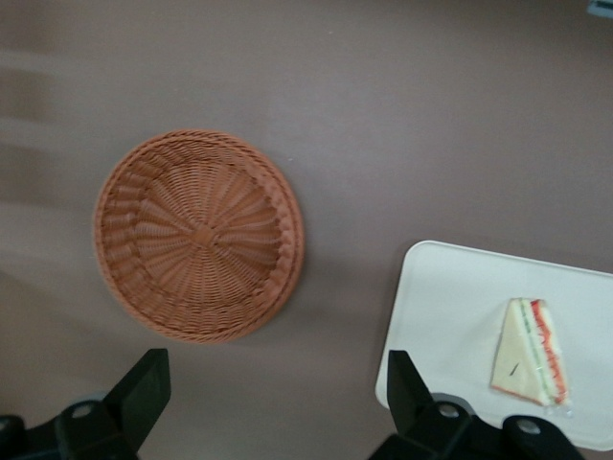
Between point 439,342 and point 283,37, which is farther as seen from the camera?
point 439,342

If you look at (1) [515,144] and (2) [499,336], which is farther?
(2) [499,336]

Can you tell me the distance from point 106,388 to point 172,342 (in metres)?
0.141

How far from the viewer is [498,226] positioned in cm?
53.0

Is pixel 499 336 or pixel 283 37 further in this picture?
pixel 499 336

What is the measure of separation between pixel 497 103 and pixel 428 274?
25.7cm

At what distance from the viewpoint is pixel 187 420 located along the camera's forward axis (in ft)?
1.957

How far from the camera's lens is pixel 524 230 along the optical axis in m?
0.529

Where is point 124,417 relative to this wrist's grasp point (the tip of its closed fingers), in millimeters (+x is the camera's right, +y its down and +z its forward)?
(-44, 3, -51)

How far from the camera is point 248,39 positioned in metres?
0.517

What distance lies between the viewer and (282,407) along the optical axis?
1.917 ft

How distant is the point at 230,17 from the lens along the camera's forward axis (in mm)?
515

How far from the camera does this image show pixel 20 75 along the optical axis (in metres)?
0.542

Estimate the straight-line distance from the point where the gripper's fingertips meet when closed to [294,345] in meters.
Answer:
0.423

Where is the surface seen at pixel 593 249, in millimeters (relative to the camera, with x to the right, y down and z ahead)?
(406, 21, 526)

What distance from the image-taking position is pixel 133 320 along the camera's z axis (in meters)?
0.581

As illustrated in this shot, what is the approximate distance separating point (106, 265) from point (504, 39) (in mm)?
626

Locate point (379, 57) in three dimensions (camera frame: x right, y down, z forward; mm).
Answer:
(97, -244, 510)

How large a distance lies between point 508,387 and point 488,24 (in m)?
0.498

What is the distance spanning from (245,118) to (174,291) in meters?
0.276

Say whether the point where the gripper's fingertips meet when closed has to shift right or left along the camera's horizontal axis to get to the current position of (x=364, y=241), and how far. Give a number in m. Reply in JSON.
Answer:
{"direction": "right", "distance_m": 0.093}

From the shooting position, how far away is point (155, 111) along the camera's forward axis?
1.762 feet

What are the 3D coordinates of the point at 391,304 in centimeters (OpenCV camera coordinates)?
(12.2, 10.3, 55.3)

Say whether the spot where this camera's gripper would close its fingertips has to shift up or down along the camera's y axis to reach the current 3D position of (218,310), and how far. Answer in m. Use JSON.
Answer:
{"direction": "down", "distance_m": 0.058}

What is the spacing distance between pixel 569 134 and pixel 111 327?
73.3 centimetres
